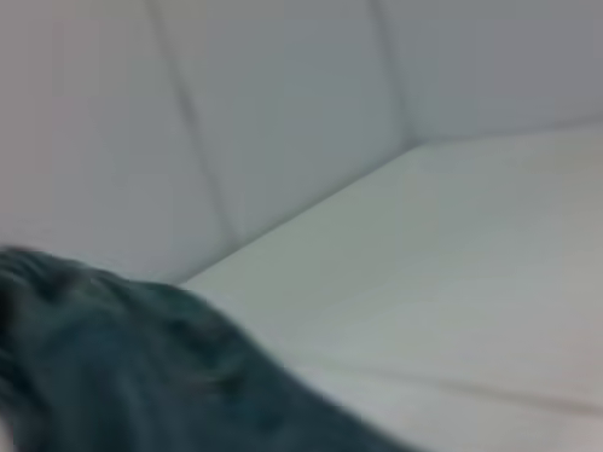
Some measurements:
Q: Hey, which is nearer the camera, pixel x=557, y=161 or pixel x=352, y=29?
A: Pixel x=557, y=161
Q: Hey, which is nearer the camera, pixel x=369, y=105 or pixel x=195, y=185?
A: Pixel x=195, y=185
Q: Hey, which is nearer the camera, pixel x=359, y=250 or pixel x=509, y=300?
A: Pixel x=509, y=300
